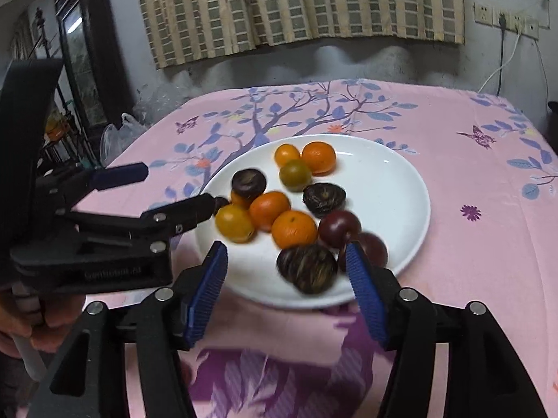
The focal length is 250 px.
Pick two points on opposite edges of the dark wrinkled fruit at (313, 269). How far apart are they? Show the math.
Real span ≈ 4.7 cm
Edge pixels: (280, 275), (337, 265)
Apparent span = sqrt((337 - 280)^2 + (275 - 265)^2) = 58 px
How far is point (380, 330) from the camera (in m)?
0.065
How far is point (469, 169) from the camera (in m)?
0.281
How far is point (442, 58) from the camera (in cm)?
75.9
